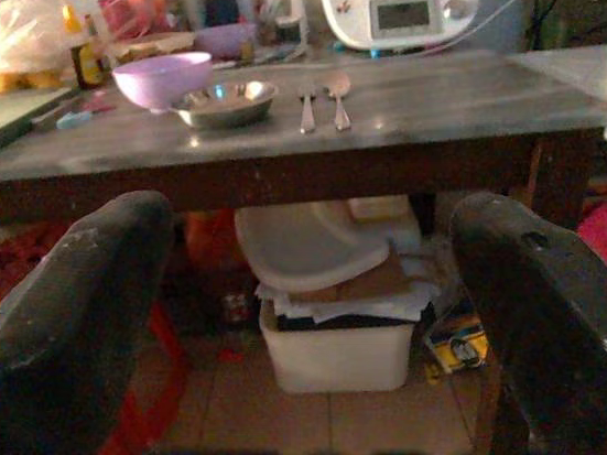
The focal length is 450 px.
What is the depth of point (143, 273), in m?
0.083
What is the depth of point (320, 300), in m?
0.910
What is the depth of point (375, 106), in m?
0.540
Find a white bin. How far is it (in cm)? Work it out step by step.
Position in the image: (355, 358)
Edges: (267, 345), (407, 367)
Apparent span = sqrt((407 - 267)^2 + (367 - 345)^2) = 142 px
Real span: about 30.6 cm
Distance from the camera = focal length * real span / apparent span = 450 * 30.6 / 142 = 97.0 cm
